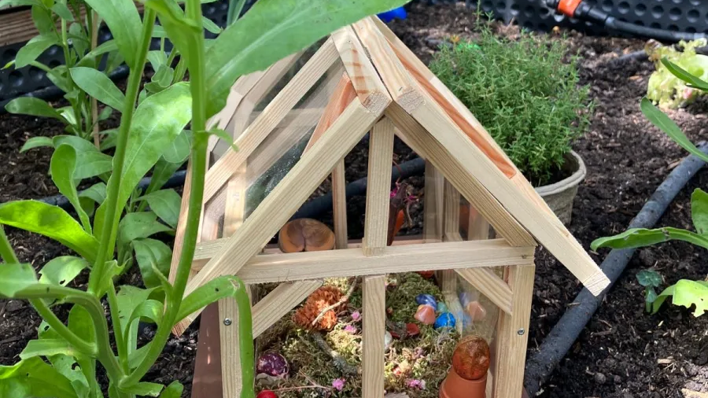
Is the plant stem seen at (121,157) further away from the camera than the wooden plank seen at (379,262)?

No

I need to know which of the green leaf seen at (151,138) and the vertical wooden post seen at (340,205) is farther from the camera.

The vertical wooden post

What's the camera's distance to the potted herb seen at (525,106)?

111.1 cm

